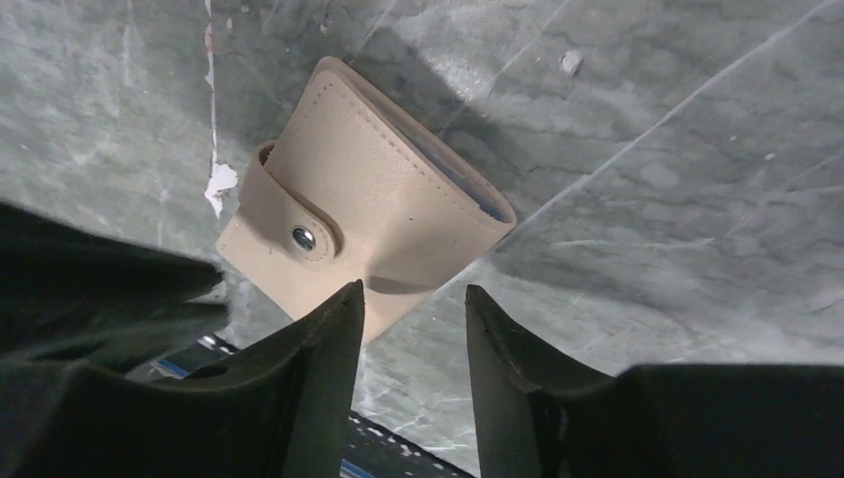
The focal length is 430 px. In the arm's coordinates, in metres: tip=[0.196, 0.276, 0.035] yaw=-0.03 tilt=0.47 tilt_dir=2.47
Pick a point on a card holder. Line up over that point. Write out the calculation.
Card holder: pixel (370, 208)
Spot straight below the gripper: (414, 289)
Error right in the picture: about -0.013 m
Error up in the picture: about 0.032 m
Picture right, in the arm's axes = (cos(yaw), sin(yaw)) = (cos(-0.03), sin(-0.03)) = (1.000, -0.030)
Picture up, in the arm's axes = (-sin(yaw), cos(yaw)) = (0.030, 1.000)
Move = error right * picture right + error up * picture up = -0.013 * (1.000, -0.030) + 0.032 * (0.030, 1.000) = (-0.012, 0.032) m
Goal = tip + move = (0.196, 0.276) + (-0.012, 0.032) = (0.184, 0.308) m
Length of the move = sqrt((-0.012)^2 + 0.032^2) = 0.034 m
Lined up before moving (within 0.02 m)? 0.034 >= 0.02, so no
